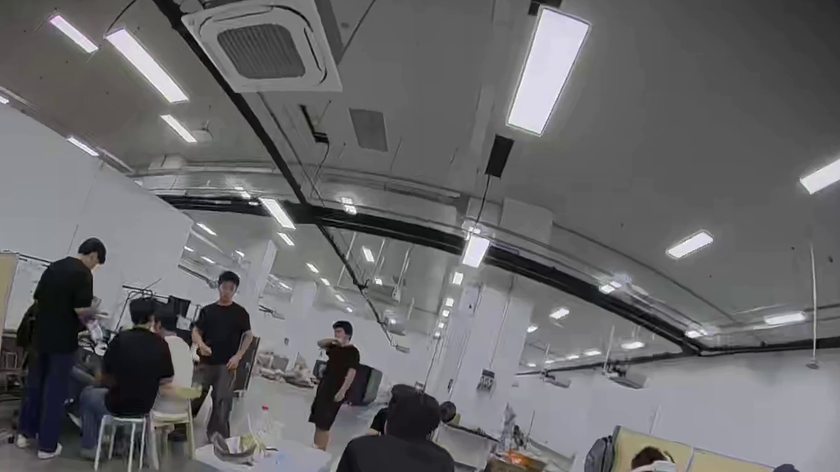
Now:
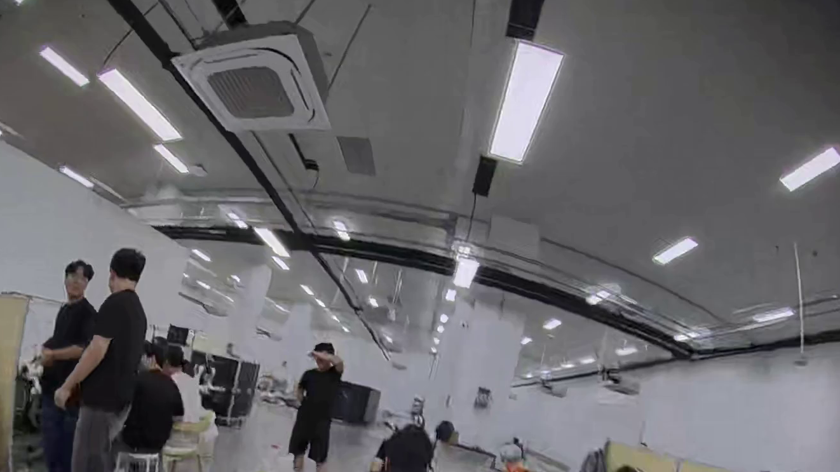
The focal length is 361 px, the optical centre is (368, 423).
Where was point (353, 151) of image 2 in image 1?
[365, 125]
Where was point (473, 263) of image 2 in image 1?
[484, 242]
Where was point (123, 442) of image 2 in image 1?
[108, 406]
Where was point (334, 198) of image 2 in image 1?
[344, 173]
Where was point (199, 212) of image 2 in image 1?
[204, 182]
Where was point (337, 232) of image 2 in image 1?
[345, 206]
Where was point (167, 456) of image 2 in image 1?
[154, 422]
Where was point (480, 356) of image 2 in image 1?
[486, 340]
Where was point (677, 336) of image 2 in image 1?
[688, 331]
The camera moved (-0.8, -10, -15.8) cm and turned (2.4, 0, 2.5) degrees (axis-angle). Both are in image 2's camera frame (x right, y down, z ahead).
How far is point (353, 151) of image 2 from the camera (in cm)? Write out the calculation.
In image 1: (365, 125)
Lens distortion: too large to triangulate
Depth by eye ≈ 500.4 cm
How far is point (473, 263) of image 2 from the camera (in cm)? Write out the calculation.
In image 1: (484, 242)
Lens distortion: too large to triangulate
Depth by eye ≈ 478.1 cm
